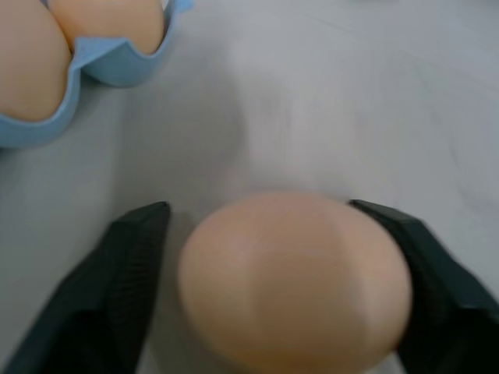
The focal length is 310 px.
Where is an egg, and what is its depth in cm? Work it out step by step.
Location: (295, 282)
Endpoints: (178, 283), (410, 283)
Size in the image = 410 - 178 = 232 px
Real size ~ 5.0 cm
Depth = focal length * real size / size in the image = 310 * 5.0 / 232 = 6.7 cm
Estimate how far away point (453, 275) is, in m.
0.060
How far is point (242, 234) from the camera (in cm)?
6.6
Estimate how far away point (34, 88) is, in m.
0.088
